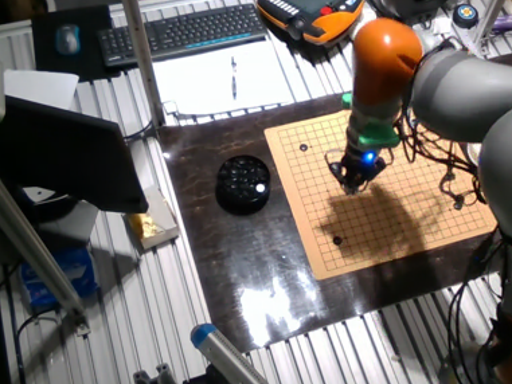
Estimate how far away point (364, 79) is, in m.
1.099
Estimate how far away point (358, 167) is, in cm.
130.9
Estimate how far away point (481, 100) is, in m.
0.888
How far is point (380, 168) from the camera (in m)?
1.346
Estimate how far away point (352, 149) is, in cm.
126.6
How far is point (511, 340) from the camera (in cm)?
94.8
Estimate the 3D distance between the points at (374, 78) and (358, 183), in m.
0.340
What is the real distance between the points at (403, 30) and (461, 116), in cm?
24.0
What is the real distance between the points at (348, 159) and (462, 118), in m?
0.421
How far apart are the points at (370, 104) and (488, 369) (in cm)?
51.6
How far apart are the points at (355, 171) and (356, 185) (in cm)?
6.7
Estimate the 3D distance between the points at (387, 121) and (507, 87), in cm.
33.5
